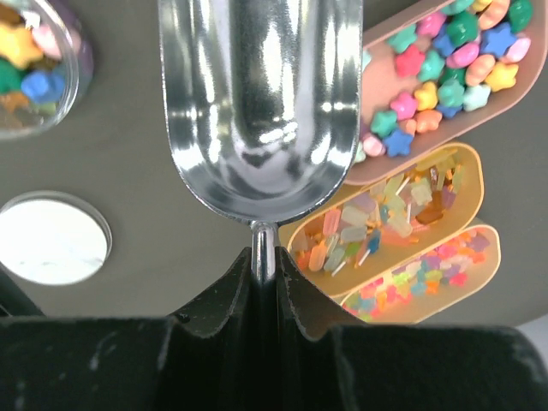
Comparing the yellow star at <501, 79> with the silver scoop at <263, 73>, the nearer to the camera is the silver scoop.
